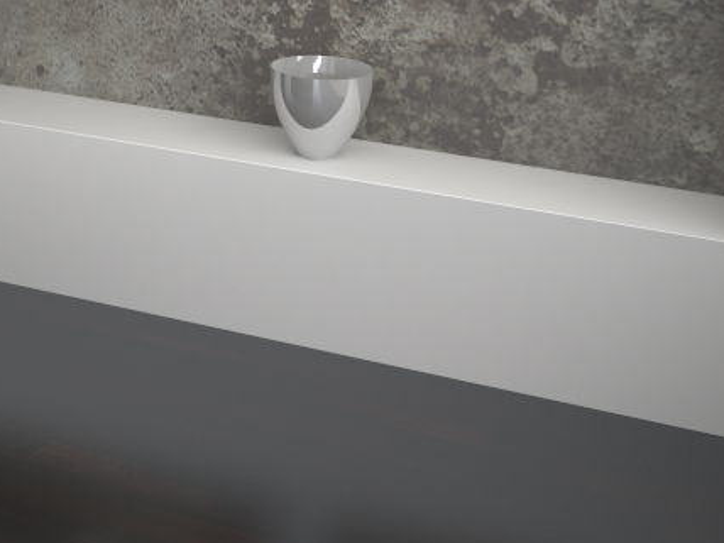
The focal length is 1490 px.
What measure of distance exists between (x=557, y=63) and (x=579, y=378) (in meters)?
0.64

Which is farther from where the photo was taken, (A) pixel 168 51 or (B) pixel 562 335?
(A) pixel 168 51

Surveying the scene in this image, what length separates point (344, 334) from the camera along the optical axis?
124 inches

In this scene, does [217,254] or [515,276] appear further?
[217,254]

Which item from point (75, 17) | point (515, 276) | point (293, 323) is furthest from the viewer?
point (75, 17)

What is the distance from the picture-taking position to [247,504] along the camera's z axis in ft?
8.42

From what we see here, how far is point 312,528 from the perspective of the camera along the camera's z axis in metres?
2.51

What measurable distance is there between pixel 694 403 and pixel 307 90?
96cm

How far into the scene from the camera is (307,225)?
309cm

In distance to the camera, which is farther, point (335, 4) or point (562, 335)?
point (335, 4)

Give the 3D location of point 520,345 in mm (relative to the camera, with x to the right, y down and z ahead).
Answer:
(310, 144, 3028)

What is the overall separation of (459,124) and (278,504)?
3.34ft

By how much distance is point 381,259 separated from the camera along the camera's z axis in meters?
3.06

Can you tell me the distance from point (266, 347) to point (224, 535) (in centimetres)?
75

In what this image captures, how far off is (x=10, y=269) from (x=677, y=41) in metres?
1.55

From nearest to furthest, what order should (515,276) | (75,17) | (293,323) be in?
(515,276) < (293,323) < (75,17)

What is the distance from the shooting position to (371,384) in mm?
3041

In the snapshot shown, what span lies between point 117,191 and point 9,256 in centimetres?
34

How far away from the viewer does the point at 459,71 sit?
125 inches

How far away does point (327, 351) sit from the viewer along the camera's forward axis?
10.4 ft

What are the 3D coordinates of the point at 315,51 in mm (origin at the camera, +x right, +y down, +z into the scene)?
(-102, -485, 3264)

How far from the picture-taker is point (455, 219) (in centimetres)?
298

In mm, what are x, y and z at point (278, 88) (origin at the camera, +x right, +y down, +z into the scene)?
(-172, -378, 3060)
